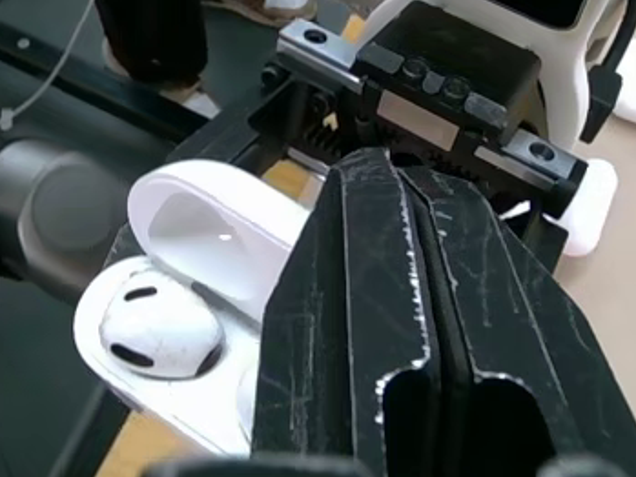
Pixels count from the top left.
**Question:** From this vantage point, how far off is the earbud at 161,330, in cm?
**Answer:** 11.1

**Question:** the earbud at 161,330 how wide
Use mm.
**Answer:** 19

